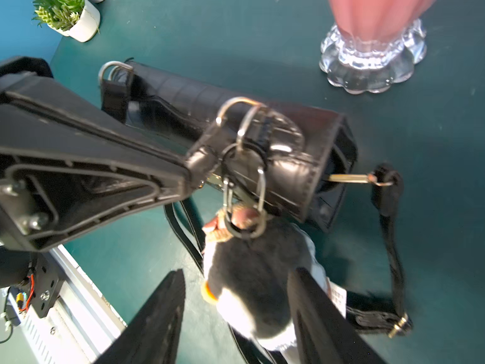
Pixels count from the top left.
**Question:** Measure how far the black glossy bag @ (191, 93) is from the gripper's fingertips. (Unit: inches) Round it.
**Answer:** around 5 in

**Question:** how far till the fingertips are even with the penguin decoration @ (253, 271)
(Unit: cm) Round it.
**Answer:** around 2 cm

